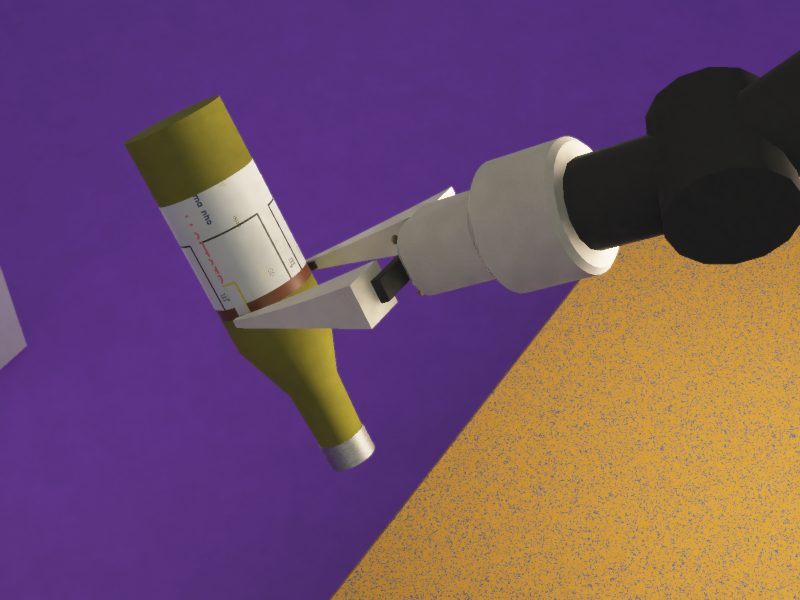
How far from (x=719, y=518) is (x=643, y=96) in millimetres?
1436

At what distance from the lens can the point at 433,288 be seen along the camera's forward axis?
2.184 ft

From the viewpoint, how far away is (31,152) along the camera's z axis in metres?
2.270

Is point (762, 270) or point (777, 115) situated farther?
point (762, 270)

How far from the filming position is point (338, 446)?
0.769 metres

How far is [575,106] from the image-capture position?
93.10 inches

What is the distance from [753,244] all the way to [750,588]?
539mm

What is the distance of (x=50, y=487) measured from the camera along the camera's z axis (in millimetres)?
1816

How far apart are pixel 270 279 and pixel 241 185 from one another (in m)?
0.055

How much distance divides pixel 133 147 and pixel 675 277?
0.690 meters

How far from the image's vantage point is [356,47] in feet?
8.113

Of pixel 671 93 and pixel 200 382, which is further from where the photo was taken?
pixel 200 382

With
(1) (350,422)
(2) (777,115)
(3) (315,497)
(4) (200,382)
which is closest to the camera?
(2) (777,115)

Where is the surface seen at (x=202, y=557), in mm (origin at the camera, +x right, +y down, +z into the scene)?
(-268, 350, 1745)

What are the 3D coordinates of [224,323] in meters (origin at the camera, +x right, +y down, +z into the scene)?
(-0.102, 0.014, 0.746)

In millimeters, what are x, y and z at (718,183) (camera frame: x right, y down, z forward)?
(136, -50, 549)

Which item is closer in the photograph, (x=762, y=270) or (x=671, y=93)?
(x=671, y=93)

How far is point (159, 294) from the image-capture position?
6.742ft

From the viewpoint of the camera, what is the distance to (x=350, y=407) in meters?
0.773

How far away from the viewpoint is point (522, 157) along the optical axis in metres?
0.624

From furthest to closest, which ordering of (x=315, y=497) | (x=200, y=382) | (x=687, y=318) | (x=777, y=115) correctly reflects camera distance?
(x=200, y=382), (x=315, y=497), (x=687, y=318), (x=777, y=115)

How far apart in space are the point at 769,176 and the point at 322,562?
1291 millimetres

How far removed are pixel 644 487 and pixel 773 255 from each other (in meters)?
0.316
